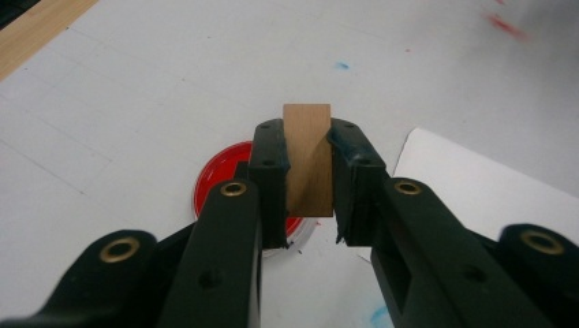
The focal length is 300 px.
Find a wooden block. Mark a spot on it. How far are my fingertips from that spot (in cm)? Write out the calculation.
Where the fingertips would meet: pixel (302, 151), depth ≈ 10.8 cm
Wooden block: pixel (306, 118), depth ≈ 10.1 cm
Ahead = object depth − fingertip depth = 10.1 − 10.8 = -0.7 cm
Right of the fingertips ≈ 0.1 cm
Down from the fingertips ≈ -1.1 cm
Total distance = √(ahead² + right² + down²) = √((-0.7)² + 0.1² + (-1.1)²) = 1.3 cm
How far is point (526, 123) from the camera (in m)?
0.219
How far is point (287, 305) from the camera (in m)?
0.176
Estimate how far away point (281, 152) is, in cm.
8.8
